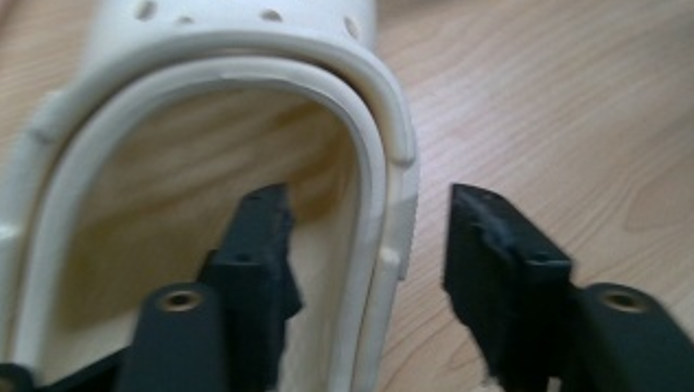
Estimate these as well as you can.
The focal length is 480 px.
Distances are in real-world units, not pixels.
The distance from point x=611, y=88 to point x=487, y=174 is 9.6 cm.
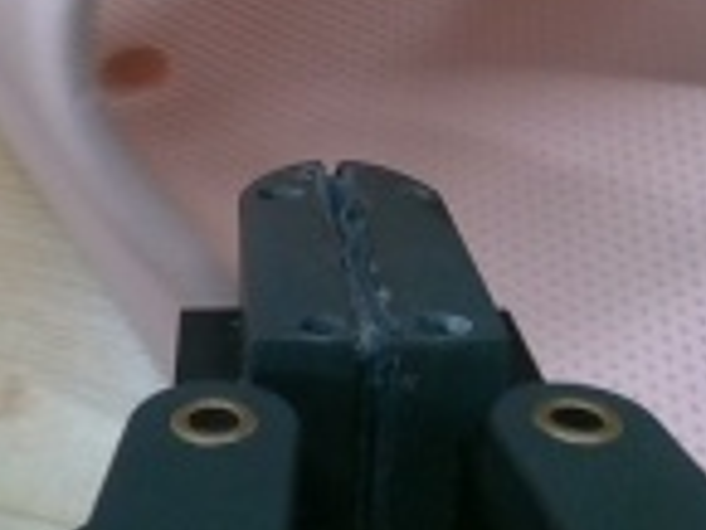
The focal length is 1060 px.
The distance from point x=611, y=55 to point x=241, y=440 is 11.3 cm.
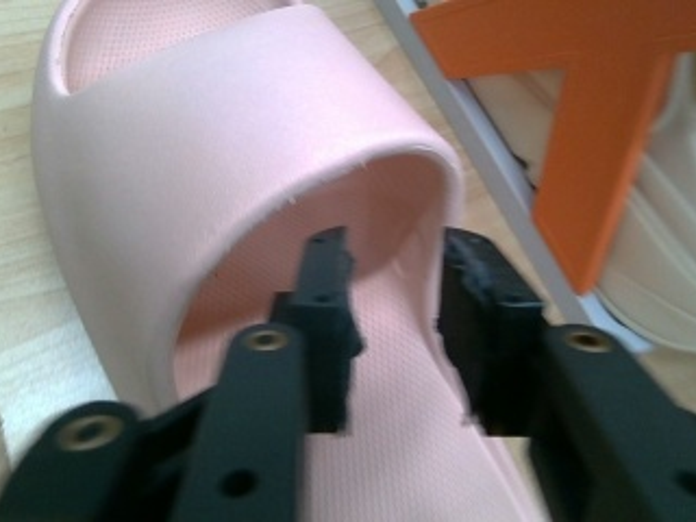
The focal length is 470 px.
The distance from point x=505, y=133 to point x=203, y=235 is 15.5 cm.
